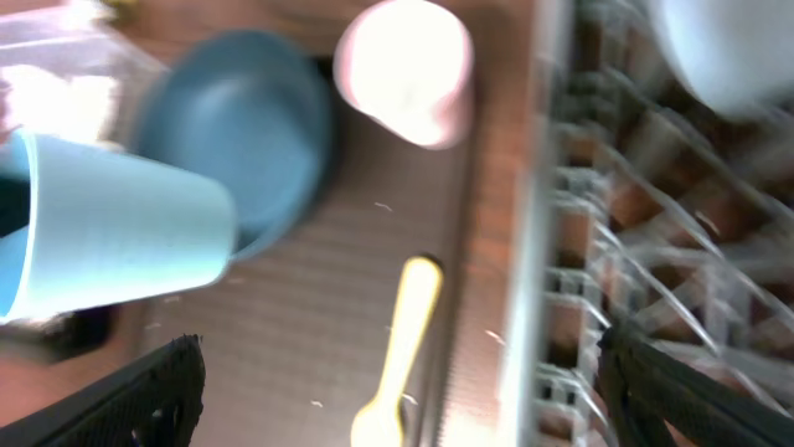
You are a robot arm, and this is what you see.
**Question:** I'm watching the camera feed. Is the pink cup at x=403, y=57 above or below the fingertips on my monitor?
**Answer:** In the picture, the pink cup at x=403, y=57 is above the fingertips.

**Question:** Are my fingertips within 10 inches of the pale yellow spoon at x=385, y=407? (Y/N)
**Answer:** Y.

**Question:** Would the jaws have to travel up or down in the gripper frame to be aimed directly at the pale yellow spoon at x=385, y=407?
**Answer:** You'd move down.

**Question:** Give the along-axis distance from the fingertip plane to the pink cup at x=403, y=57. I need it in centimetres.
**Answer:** I'd say 21.8 centimetres.

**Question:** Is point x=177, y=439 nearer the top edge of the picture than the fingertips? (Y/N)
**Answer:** N.

